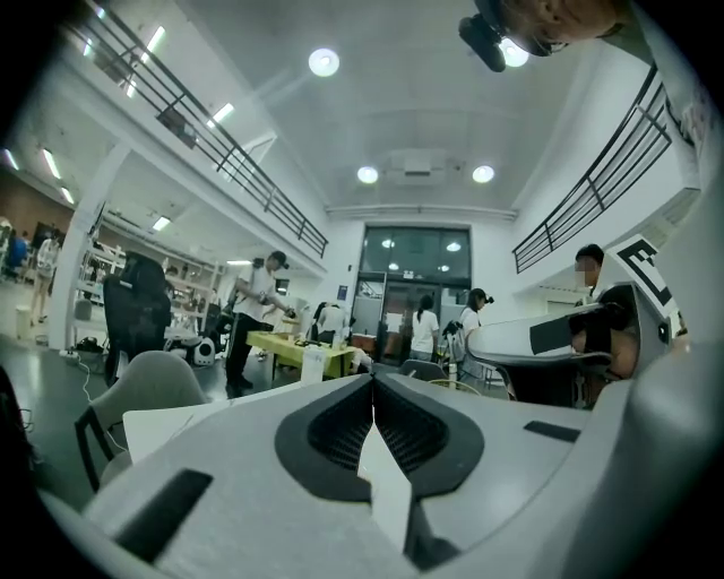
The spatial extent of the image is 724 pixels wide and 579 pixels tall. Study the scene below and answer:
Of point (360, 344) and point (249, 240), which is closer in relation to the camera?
point (249, 240)

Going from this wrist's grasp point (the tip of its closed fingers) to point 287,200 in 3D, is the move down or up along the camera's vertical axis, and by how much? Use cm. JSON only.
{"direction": "up", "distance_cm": 224.6}

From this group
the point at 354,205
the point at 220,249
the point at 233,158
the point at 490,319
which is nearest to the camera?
the point at 233,158

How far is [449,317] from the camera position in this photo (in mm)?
4636

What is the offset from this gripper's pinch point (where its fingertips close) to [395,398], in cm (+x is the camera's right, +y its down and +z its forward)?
(0.7, 0.4, -2.9)

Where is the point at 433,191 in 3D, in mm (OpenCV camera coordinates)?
(1931, -2877, 4442)

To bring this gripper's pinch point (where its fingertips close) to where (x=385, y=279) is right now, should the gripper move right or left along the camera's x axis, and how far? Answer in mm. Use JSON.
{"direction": "right", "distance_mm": 532}

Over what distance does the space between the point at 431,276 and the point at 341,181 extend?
155.95 inches

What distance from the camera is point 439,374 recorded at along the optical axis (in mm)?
1218

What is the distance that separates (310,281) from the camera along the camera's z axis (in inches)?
214.31

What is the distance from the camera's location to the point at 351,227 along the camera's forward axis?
5702 mm

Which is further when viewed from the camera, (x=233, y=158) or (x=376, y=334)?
(x=376, y=334)

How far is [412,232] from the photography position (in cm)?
547.2

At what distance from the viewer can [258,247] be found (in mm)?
3375

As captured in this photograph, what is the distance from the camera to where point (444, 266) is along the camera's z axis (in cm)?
499.0

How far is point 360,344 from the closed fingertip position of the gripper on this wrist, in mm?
4768

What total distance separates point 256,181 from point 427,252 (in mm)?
4934

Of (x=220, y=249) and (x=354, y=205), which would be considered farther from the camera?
(x=354, y=205)

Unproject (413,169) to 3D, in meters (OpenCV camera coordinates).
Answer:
(1.118, -2.963, 3.621)

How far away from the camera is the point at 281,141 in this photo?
10.381ft

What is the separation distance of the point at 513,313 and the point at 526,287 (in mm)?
825

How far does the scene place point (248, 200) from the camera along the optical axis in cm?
260.4

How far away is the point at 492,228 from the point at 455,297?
265.8 centimetres

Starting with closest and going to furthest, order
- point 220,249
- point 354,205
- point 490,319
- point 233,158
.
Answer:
point 233,158 → point 220,249 → point 490,319 → point 354,205

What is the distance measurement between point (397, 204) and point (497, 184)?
301.8 cm

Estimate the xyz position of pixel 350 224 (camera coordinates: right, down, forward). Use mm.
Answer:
(-613, -2285, 5746)

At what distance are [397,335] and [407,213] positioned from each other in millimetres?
3870
